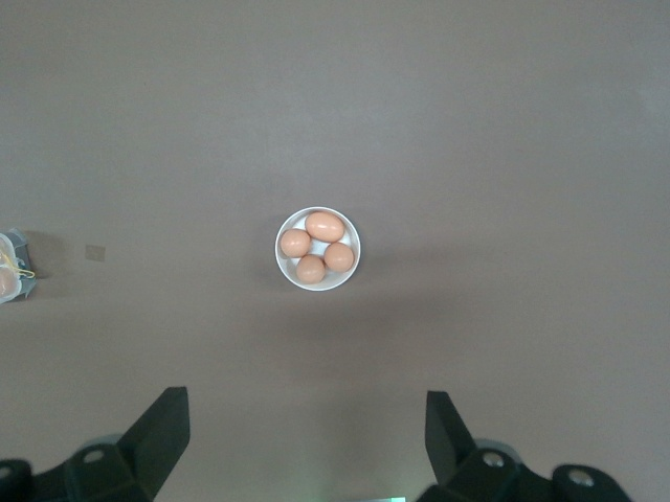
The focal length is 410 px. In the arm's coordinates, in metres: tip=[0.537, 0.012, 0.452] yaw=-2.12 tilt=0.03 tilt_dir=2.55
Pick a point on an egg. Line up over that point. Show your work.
Egg: at (325, 227)
Spot straight below the gripper: (327, 253)
Gap right in the image ≈ -0.003 m
Gap up in the image ≈ 0.037 m
Image right, in the arm's axes = (cos(yaw), sin(yaw)) = (cos(-2.12), sin(-2.12)) = (-0.522, -0.853)
Image up, in the arm's axes = (-sin(yaw), cos(yaw)) = (0.853, -0.522)
Move = gap right * image right + gap up * image up = -0.003 * (-0.522, -0.853) + 0.037 * (0.853, -0.522) = (0.033, -0.017) m
Goal = tip + move = (0.537, 0.012) + (0.033, -0.017) = (0.570, -0.005) m
Length of the move = sqrt(0.033^2 + (-0.017)^2) = 0.037 m
Lined up to begin with (within 0.02 m)? 0.037 >= 0.02, so no
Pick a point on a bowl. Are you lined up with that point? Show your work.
Bowl: at (333, 279)
Spot straight below the gripper: (327, 253)
Gap right in the image ≈ 0.007 m
Gap up in the image ≈ -0.039 m
Image right, in the arm's axes = (cos(yaw), sin(yaw)) = (cos(-2.12), sin(-2.12)) = (-0.522, -0.853)
Image up, in the arm's axes = (-sin(yaw), cos(yaw)) = (0.853, -0.522)
Move = gap right * image right + gap up * image up = 0.007 * (-0.522, -0.853) + (-0.039) * (0.853, -0.522) = (-0.037, 0.014) m
Goal = tip + move = (0.537, 0.012) + (-0.037, 0.014) = (0.500, 0.026) m
Length of the move = sqrt((-0.037)^2 + 0.014^2) = 0.040 m
Lined up (within 0.02 m)? 0.040 >= 0.02, so no
